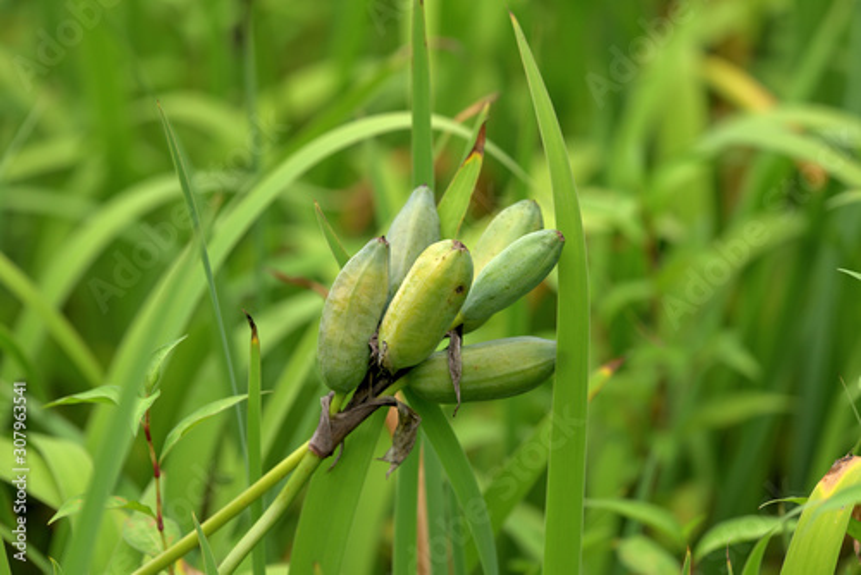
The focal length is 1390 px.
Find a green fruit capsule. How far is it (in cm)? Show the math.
Location: (353, 315)
Edges: (333, 388), (376, 238)
Size in pixels = √((376 - 333)² + (388 - 238)²) = 156 px
True size ≈ 4.7 cm
Distance from the camera = focal length · true size / size in pixels = 1390 · 4.7 / 156 = 41.9 cm
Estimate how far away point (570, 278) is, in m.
0.437
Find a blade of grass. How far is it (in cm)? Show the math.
Location: (207, 267)
Edges: (159, 105), (245, 457)
Size in pixels = √((245 - 159)² + (457 - 105)²) = 362 px
True size ≈ 12.1 cm
Distance from the camera = focal length · true size / size in pixels = 1390 · 12.1 / 362 = 46.5 cm
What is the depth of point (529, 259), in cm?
41.5
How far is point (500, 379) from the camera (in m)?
0.420
